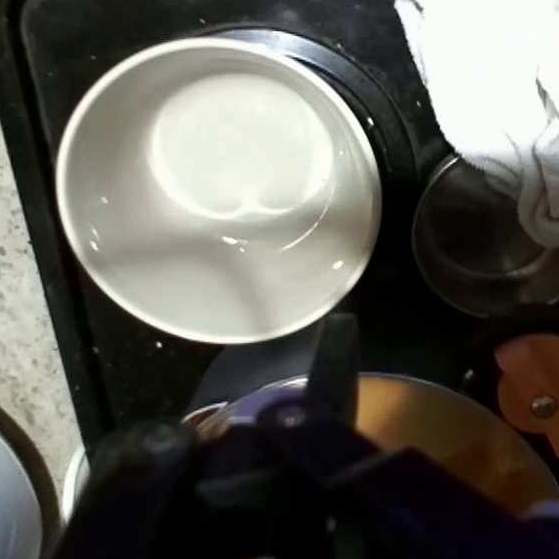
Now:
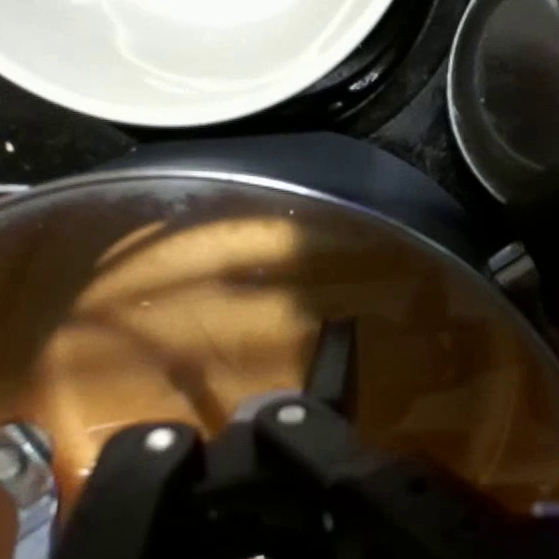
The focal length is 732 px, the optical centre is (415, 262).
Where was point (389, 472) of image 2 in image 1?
on the gripper
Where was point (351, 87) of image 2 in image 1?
hidden
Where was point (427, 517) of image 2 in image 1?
on the gripper
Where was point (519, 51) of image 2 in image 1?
[453, 216]
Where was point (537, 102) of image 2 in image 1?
[472, 241]
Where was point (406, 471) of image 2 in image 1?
on the gripper
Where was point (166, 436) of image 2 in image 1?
on the gripper
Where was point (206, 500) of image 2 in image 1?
on the gripper
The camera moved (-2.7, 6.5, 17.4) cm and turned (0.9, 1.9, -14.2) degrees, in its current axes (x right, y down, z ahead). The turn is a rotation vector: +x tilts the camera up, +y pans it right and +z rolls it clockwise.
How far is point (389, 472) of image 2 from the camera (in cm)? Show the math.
Same point in image 1: it moves with the camera, so can't triangulate
Estimated depth: about 9.4 cm
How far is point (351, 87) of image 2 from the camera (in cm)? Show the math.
Same point in image 1: hidden, so can't triangulate
Estimated depth: about 28.8 cm
